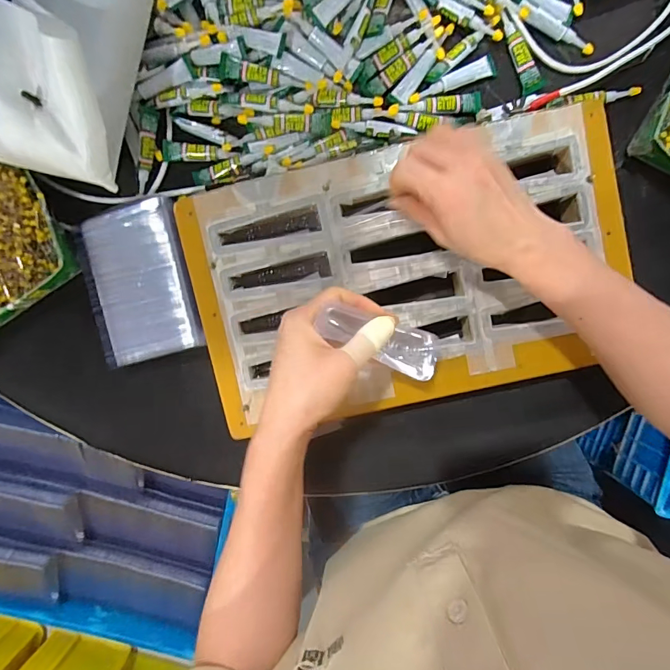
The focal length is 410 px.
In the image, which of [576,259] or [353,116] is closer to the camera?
[576,259]

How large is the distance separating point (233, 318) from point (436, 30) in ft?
1.050

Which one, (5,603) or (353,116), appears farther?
(5,603)

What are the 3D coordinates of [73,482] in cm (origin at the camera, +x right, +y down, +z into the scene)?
(-38.7, 21.8, 60.9)

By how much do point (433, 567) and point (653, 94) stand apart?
1.466 ft

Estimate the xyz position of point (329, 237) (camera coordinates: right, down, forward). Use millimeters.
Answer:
(-5, -88, 371)

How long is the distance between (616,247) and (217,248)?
1.163ft

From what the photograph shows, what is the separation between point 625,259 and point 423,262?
0.176m

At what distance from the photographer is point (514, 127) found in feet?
1.166

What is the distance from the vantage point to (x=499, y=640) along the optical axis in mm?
191

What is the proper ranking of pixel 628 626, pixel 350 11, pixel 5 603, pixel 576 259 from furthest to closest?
1. pixel 5 603
2. pixel 350 11
3. pixel 576 259
4. pixel 628 626

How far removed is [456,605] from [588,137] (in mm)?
377

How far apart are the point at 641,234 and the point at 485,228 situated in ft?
0.788

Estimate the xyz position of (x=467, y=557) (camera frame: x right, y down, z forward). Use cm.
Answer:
(8.1, 13.6, 25.2)

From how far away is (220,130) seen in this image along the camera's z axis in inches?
15.58

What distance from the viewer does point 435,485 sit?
17.64 inches

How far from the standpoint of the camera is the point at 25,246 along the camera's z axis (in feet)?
1.312

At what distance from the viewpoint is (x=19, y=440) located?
1.899ft

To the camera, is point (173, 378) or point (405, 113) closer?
point (405, 113)

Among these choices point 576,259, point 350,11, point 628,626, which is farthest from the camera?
point 350,11

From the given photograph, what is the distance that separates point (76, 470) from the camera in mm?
603

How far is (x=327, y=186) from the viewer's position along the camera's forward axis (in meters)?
0.366

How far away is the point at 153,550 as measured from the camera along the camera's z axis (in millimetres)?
643
